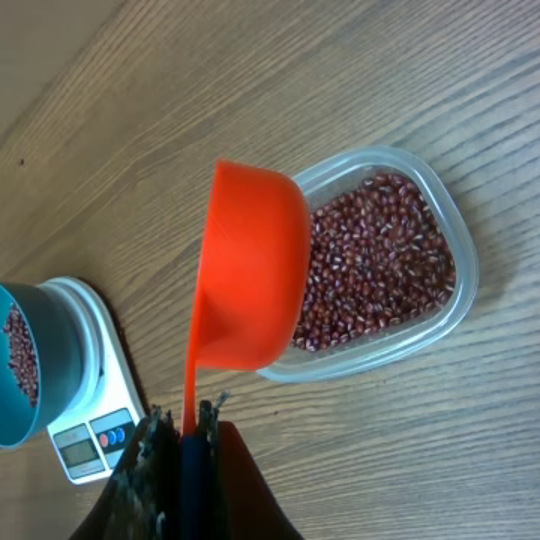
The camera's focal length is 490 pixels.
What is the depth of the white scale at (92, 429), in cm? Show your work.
True size ≈ 21.1 cm
Edges: (88, 285), (100, 479)
Apparent size = √((100 - 88)² + (479 - 285)²) = 194 px
Depth = focal length × true size / apparent size = 490 × 21.1 / 194 = 53.3 cm
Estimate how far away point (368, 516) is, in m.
0.360
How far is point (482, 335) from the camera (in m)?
0.307
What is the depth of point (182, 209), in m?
0.450
